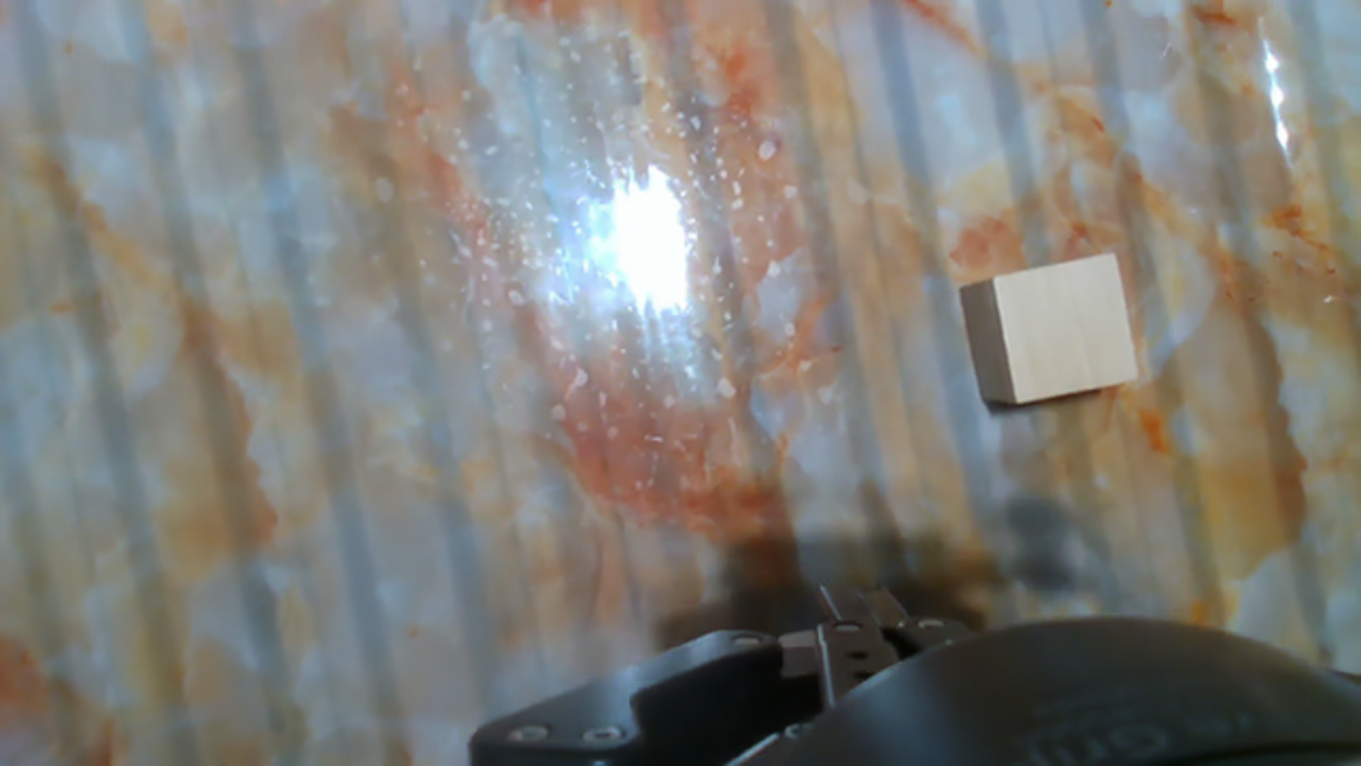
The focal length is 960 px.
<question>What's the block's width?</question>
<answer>Best guess: 2.5 inches.</answer>
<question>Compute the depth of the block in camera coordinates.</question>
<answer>Somewhere near 14.7 inches.</answer>
